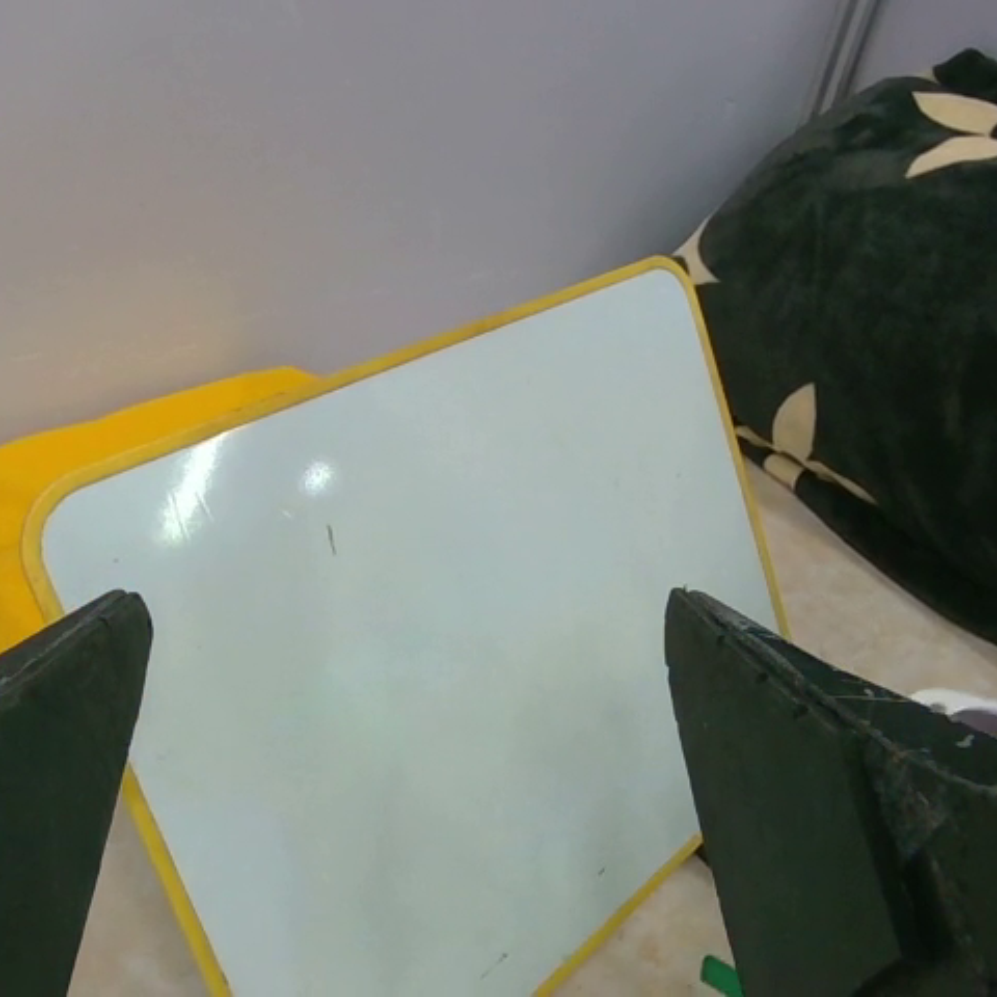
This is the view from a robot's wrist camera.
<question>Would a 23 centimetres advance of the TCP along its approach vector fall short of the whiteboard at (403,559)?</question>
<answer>No.</answer>
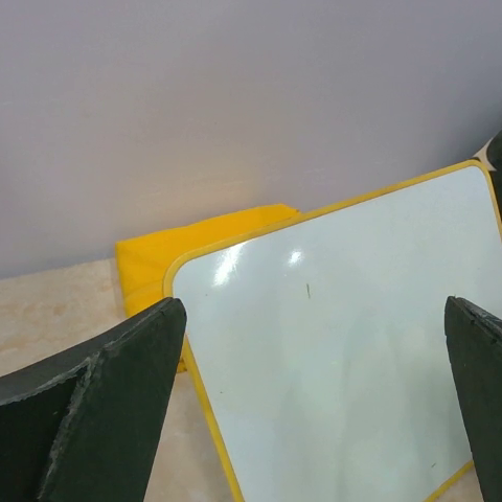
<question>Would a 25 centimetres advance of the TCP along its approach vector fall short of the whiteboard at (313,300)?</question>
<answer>No.</answer>
